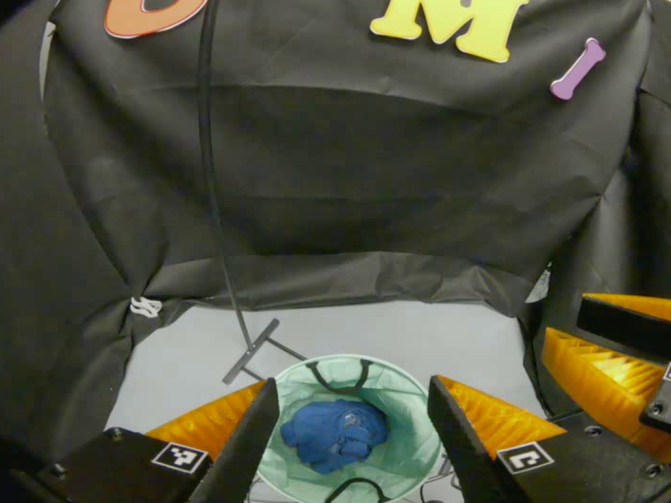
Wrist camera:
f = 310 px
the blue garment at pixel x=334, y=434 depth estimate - 55.0 centimeters
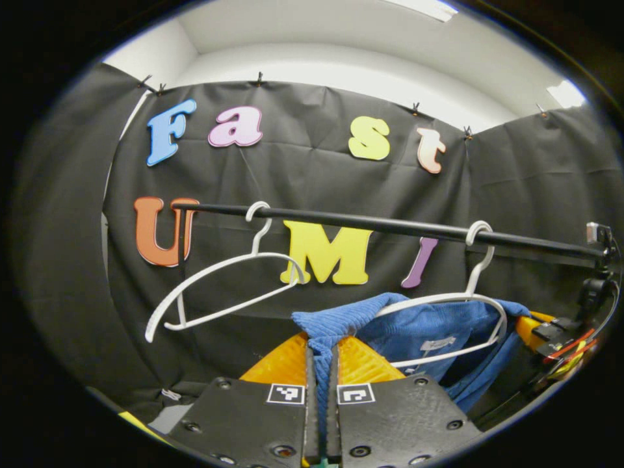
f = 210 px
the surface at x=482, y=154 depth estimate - 65.7 centimeters
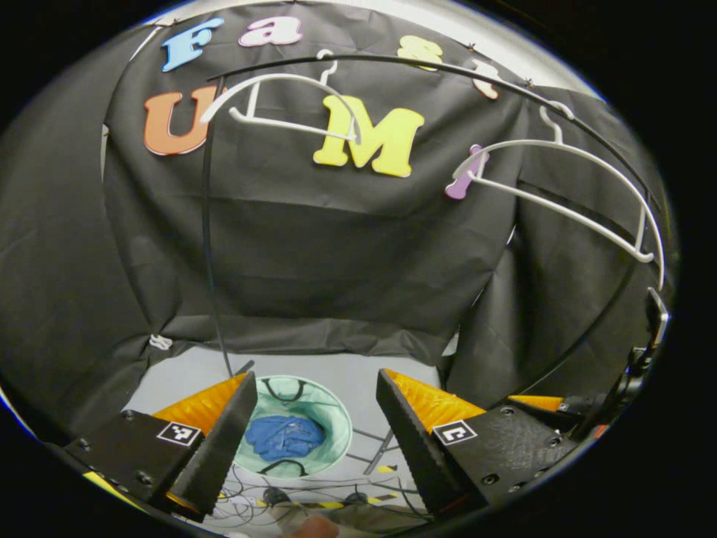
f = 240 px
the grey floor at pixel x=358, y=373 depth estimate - 105.9 centimeters
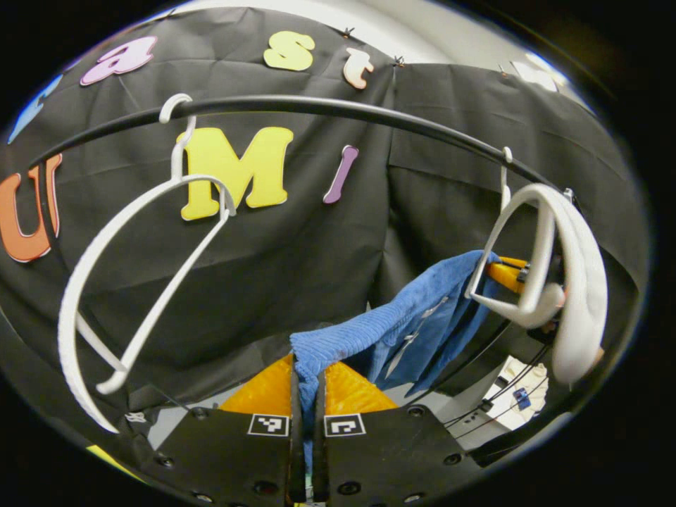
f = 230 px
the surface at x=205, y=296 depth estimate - 57.2 centimeters
